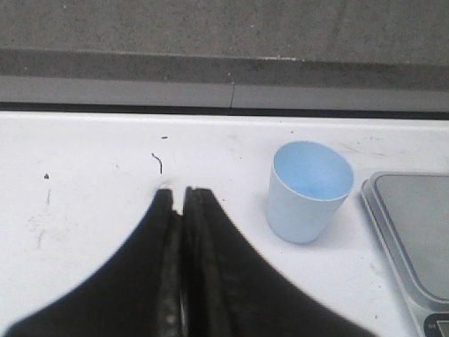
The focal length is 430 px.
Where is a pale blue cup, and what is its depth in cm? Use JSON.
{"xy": [312, 179], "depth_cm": 45.3}
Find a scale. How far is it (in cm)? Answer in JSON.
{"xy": [418, 211], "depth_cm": 42.8}
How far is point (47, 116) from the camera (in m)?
0.560
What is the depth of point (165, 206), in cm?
11.2
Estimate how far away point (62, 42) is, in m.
0.518
